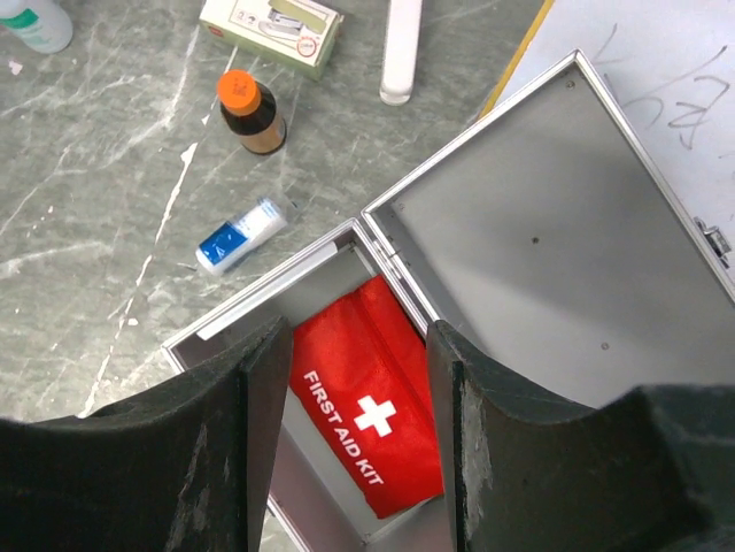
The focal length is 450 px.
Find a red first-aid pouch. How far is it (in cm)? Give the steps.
Pixel: (358, 374)
Edge pixels: (323, 311), (436, 495)
Span in pixels = sqrt((436 - 323)**2 + (495 - 311)**2) = 216 px
True span ~ 18.2 cm
Depth = focal length * true span / span in pixels = 450 * 18.2 / 216 = 37.9 cm
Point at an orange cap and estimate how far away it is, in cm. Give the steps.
Pixel: (238, 91)
Edge pixels: (228, 71), (249, 113)
Span in pixels = sqrt((249 - 228)**2 + (113 - 71)**2) = 47 px
True span ~ 3.3 cm
Depth = focal length * true span / span in pixels = 450 * 3.3 / 47 = 31.6 cm
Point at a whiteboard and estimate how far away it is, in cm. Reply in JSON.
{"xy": [662, 54], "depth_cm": 33.8}
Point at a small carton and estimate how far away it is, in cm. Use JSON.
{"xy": [292, 31], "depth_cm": 39.1}
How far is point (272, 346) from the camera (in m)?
0.11
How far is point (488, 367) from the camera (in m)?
0.10
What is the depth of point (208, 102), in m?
0.42
